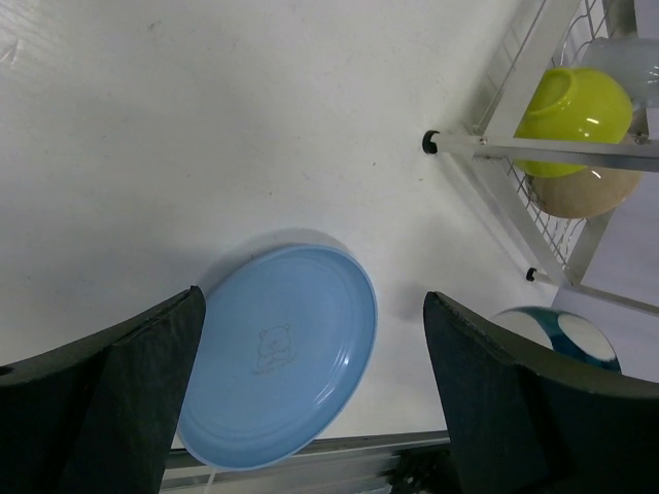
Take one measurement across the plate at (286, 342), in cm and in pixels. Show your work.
Physical size: about 19.7 cm
Edge pixels: (256, 467), (307, 245)
Apparent size = sqrt((307 - 256)^2 + (467 - 245)^2) = 228 px
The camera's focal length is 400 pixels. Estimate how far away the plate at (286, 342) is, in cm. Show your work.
Distance from the camera = focal length * physical size / apparent size = 400 * 19.7 / 228 = 34.6 cm
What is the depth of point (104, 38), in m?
0.22
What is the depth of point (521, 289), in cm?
66.5
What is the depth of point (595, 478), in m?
0.06
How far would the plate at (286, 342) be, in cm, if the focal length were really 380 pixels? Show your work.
Distance from the camera = focal length * physical size / apparent size = 380 * 19.7 / 228 = 32.8 cm
